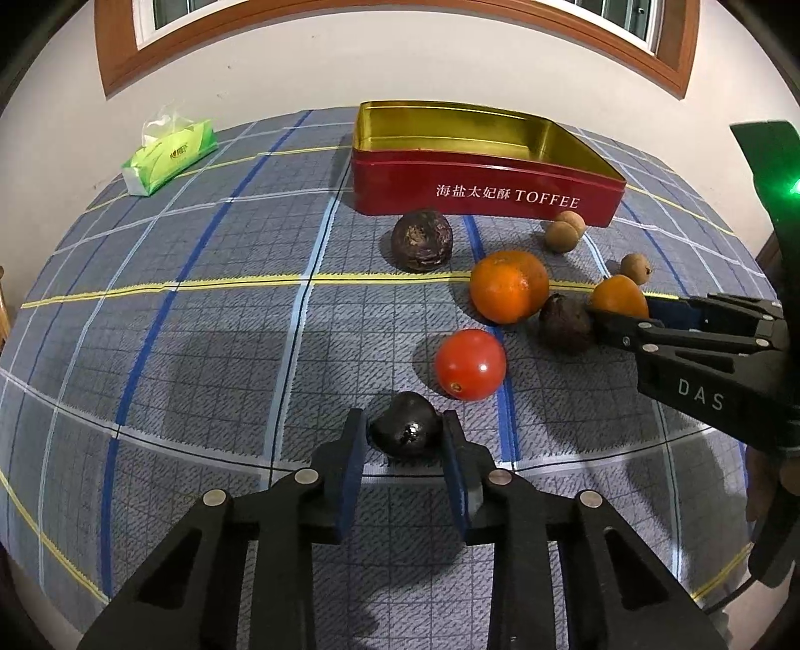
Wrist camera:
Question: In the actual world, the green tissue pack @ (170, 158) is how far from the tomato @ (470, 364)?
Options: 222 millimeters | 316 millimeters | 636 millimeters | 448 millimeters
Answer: 448 millimeters

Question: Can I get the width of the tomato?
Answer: 32 millimeters.

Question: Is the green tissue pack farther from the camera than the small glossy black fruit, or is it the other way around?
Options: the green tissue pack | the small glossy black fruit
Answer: the green tissue pack

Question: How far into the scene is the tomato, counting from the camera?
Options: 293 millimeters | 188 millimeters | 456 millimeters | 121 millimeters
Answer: 121 millimeters

